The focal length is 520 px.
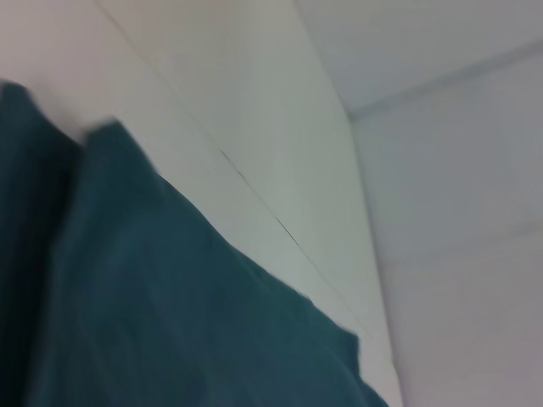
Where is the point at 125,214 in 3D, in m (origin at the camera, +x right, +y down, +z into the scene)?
(-0.073, 0.004, 0.269)

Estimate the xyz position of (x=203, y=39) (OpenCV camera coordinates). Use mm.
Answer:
(-59, -158, 486)

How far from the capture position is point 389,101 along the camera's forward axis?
1.188m

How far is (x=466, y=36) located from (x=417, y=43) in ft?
0.322

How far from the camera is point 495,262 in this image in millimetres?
928

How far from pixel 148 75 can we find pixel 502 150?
85.5cm

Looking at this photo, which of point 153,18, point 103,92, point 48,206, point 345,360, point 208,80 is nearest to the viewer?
point 48,206

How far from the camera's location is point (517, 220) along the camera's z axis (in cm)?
94.6

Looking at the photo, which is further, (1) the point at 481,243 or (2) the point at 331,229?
(1) the point at 481,243

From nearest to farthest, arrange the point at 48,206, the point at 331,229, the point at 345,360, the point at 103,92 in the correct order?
the point at 48,206
the point at 103,92
the point at 345,360
the point at 331,229

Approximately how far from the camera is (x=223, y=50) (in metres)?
0.533

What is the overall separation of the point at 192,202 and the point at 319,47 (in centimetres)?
77.1

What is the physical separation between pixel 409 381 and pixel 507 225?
1.092ft

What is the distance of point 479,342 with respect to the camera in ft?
2.874

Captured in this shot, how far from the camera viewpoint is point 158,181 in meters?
0.308

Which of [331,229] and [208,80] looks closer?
[208,80]

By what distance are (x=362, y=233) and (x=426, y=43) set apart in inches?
16.62

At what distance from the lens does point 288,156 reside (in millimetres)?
646

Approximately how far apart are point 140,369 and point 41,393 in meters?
0.063

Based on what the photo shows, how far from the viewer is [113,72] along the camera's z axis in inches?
12.69

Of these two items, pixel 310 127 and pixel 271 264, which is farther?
pixel 310 127

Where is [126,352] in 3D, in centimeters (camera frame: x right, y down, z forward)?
(-6.6, 6.9, 24.6)

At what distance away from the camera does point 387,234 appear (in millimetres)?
1050
